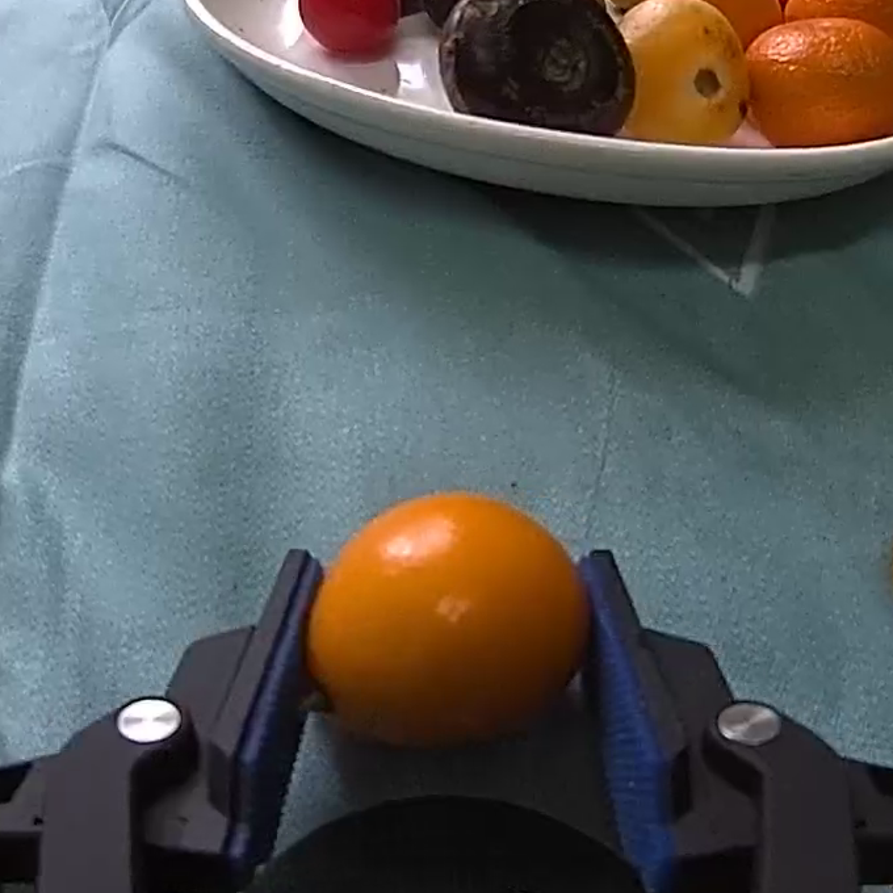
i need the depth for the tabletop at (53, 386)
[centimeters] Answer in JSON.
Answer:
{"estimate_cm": 14.9}
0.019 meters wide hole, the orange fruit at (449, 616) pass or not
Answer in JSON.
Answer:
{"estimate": false}
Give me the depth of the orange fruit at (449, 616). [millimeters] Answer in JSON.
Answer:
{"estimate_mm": 94}
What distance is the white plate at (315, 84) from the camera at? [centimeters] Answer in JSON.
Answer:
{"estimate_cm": 16.1}
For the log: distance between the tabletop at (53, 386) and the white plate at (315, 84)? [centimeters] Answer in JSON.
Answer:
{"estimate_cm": 8.2}
